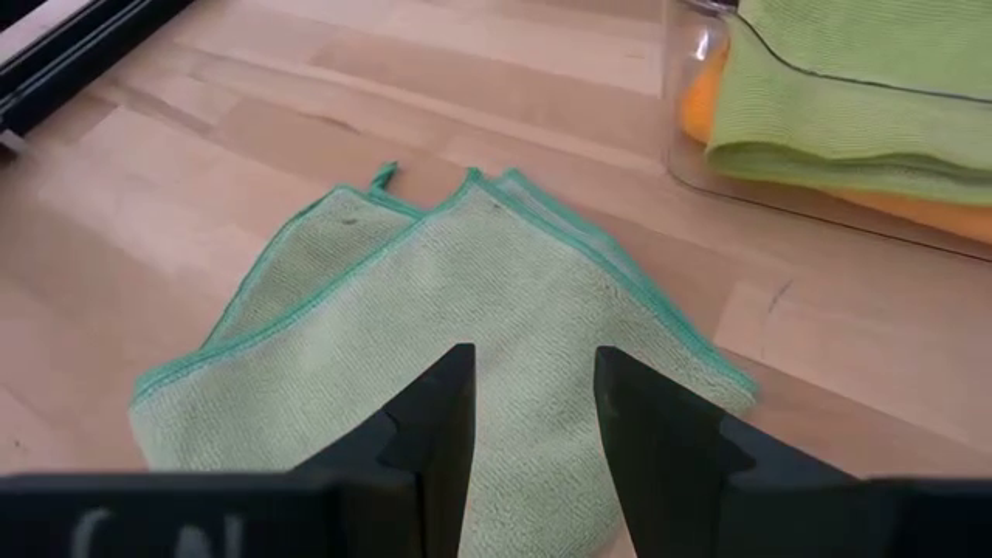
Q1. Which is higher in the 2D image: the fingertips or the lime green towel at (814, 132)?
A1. the lime green towel at (814, 132)

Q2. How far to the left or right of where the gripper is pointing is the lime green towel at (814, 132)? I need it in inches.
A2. 5.2 inches right

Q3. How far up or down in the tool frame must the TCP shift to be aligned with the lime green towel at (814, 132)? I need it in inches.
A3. 1.5 inches up

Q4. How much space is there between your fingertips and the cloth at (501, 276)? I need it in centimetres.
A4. 14.6 centimetres

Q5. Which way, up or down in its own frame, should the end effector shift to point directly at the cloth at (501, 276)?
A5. down

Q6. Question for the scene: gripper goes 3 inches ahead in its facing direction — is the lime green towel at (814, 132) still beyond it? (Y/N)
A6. Y

